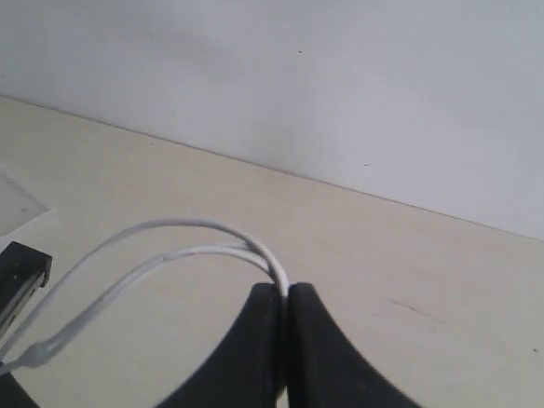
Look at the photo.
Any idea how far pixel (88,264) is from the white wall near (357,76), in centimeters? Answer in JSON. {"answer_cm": 33.8}
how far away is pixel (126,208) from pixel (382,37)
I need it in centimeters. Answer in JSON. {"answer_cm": 33.8}
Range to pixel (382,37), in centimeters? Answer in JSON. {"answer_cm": 43.0}
